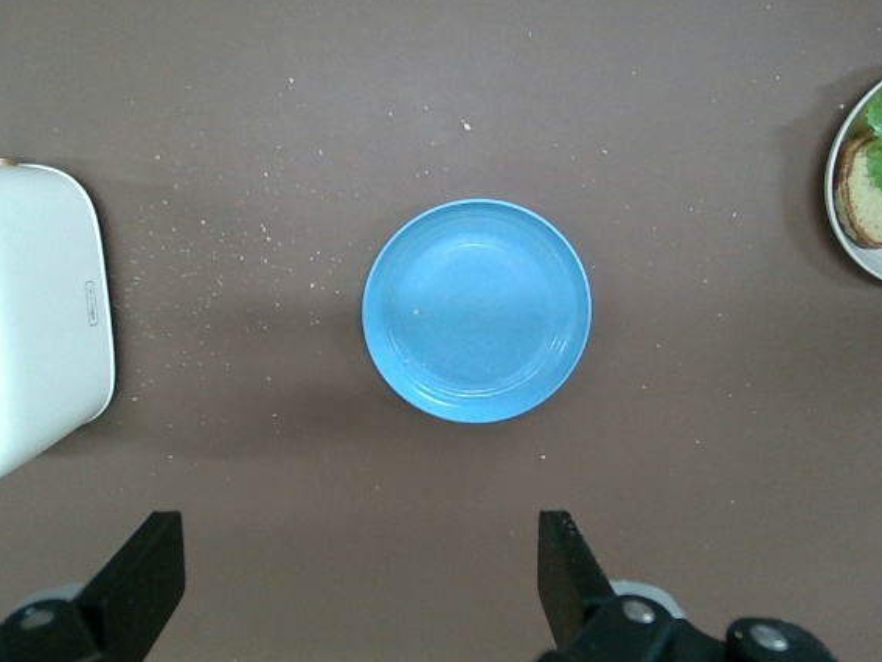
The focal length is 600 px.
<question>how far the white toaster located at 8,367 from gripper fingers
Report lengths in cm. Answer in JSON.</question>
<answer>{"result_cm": 34.0}</answer>
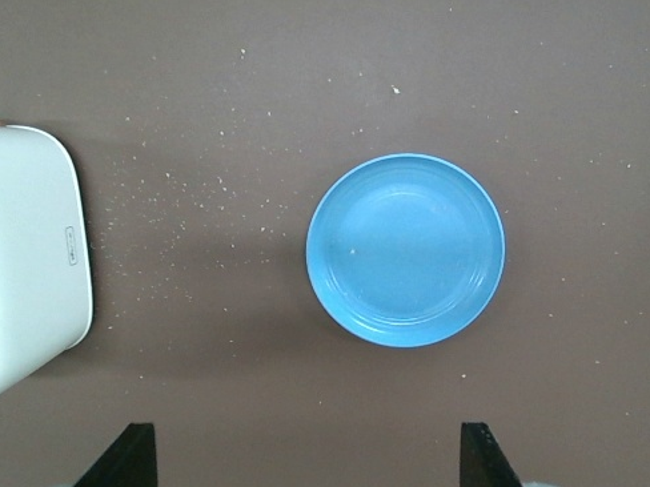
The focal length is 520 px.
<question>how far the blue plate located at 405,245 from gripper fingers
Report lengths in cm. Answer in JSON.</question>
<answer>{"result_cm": 37.9}</answer>
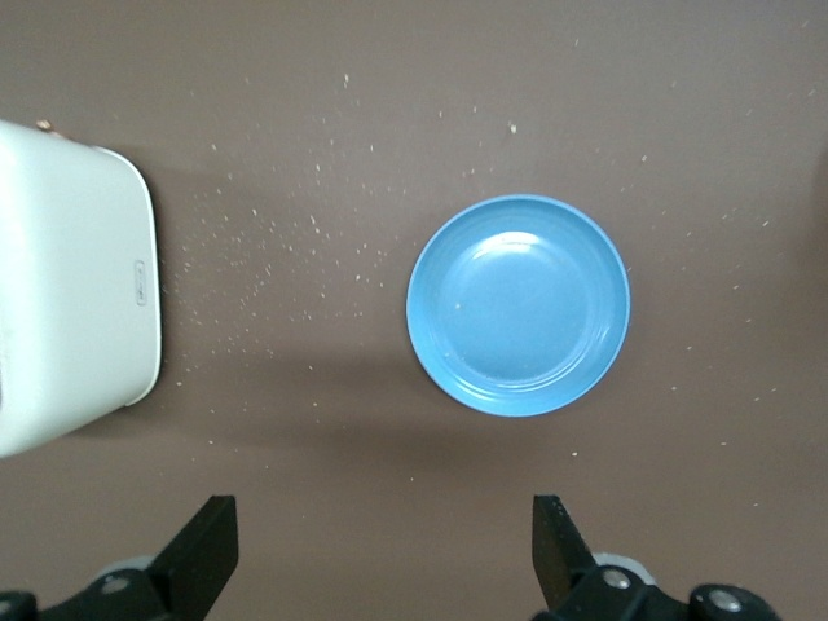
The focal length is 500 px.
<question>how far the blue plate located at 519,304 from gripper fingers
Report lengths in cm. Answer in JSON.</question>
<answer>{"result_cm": 32.4}</answer>
